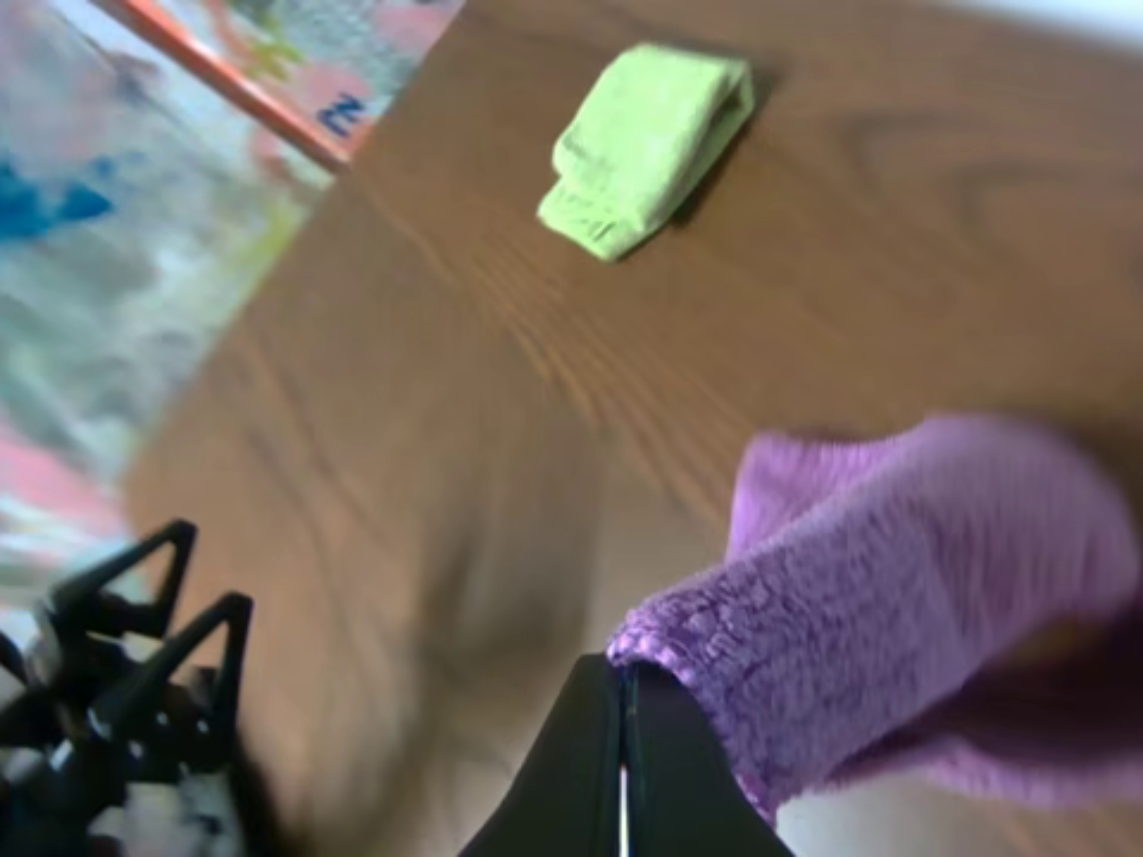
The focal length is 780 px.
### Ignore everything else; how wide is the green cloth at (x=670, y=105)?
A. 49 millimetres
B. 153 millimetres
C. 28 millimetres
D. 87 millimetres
B

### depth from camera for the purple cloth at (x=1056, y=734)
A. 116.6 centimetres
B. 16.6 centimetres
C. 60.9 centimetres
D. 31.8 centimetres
D

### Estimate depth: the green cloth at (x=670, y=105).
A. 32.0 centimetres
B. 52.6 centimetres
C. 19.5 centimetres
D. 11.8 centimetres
B

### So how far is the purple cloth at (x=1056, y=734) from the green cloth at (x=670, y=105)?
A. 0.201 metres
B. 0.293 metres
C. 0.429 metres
C

